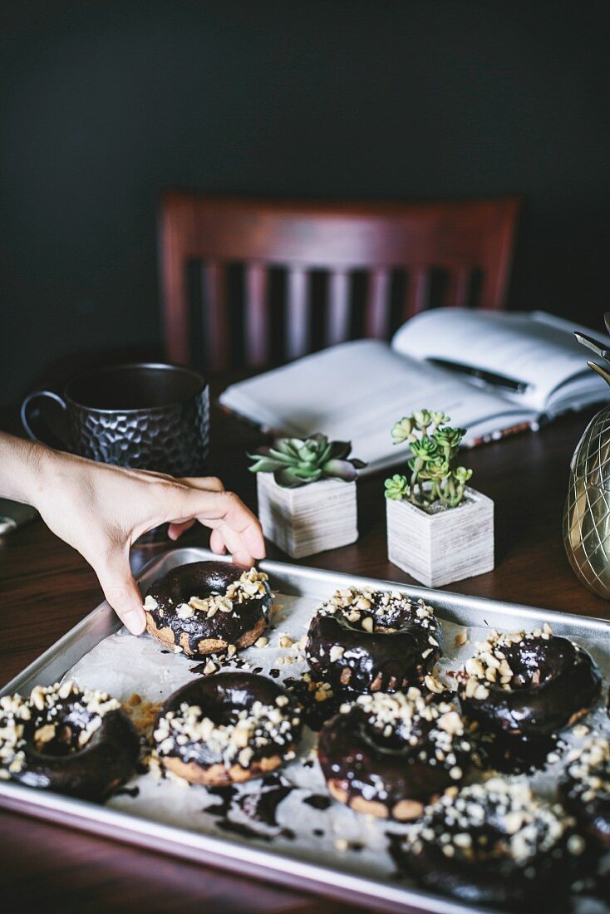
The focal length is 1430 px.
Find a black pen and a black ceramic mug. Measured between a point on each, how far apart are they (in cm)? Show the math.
Black pen: at (483, 375), depth ≈ 113.0 cm
Black ceramic mug: at (129, 419), depth ≈ 90.4 cm
Gap in the image plane ≈ 25.5 cm
Depth gap = 113.0 - 90.4 = 22.6 cm
Straight-line distance = sqrt(gap in the image plane^2 + depth gap^2) = sqrt(25.5^2 + 22.6^2) = 34.1 cm
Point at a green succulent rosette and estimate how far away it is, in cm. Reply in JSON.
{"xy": [306, 460], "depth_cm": 90.4}
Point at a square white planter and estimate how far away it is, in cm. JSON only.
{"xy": [442, 539], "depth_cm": 86.2}
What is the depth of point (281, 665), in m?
0.81
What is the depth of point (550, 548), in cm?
91.2
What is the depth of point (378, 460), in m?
1.01
